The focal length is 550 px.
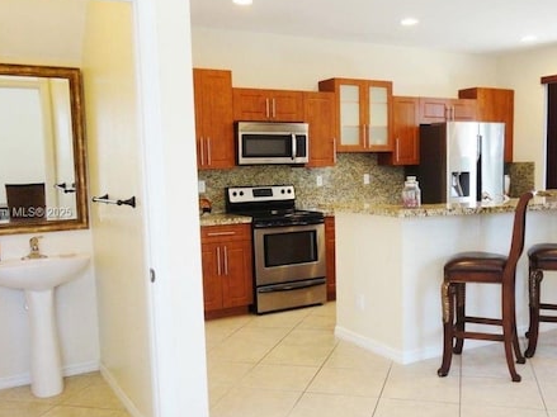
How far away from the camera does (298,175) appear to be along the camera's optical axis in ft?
18.6

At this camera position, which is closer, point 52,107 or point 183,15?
point 183,15

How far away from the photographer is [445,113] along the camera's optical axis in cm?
611

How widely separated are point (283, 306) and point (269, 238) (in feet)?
2.08

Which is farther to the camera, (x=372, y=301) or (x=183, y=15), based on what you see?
(x=372, y=301)

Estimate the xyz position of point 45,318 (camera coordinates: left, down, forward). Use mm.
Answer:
(1385, 657, 3346)

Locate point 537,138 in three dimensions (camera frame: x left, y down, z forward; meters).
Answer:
(-3.08, -0.83, 6.34)

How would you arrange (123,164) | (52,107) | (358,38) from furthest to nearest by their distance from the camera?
(358,38) → (52,107) → (123,164)

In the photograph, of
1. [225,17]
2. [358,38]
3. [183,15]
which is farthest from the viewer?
[358,38]

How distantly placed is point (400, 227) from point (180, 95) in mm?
1833

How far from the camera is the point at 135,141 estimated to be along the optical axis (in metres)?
2.59

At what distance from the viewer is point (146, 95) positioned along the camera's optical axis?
217 centimetres

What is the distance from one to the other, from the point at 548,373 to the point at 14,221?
11.2 feet

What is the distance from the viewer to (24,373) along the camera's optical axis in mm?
3533

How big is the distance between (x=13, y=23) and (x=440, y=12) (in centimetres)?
334

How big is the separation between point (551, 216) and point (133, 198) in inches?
123

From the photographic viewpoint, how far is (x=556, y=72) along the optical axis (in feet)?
20.1

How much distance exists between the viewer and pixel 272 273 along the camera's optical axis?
489cm

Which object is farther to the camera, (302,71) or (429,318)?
(302,71)

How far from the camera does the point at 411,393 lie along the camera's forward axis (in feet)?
10.2

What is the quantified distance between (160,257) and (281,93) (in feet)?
10.7

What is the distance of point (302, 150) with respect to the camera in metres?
5.27

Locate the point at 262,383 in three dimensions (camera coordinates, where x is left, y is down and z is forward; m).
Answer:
(0.10, 1.07, 3.35)
